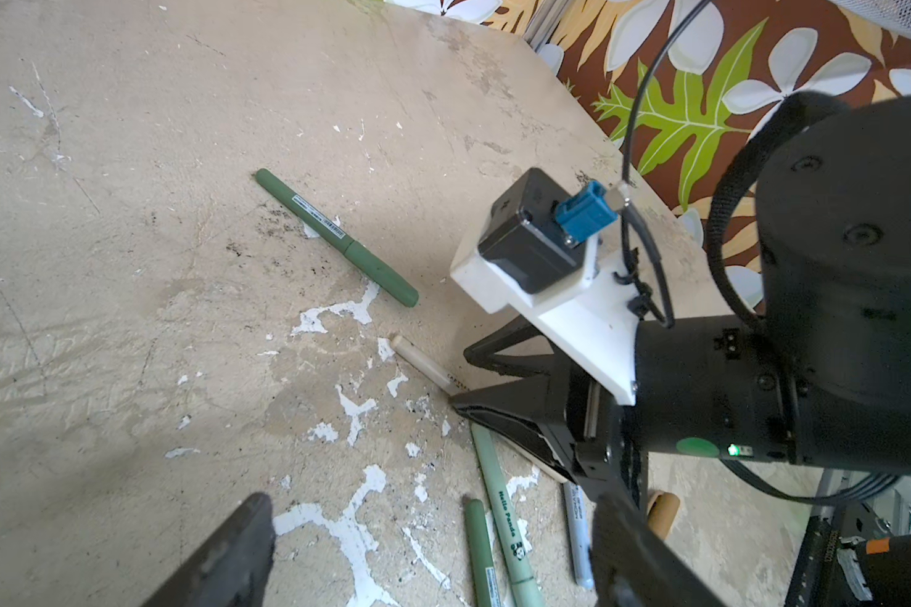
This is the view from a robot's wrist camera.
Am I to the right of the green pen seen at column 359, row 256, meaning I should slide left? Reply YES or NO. YES.
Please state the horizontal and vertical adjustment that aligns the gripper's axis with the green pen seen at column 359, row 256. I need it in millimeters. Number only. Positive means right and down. [-47, 23]
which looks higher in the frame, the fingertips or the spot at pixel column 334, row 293 The spot at pixel column 334, row 293.
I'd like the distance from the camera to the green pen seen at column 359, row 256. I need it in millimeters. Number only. 283
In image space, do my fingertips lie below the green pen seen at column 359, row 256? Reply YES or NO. YES.
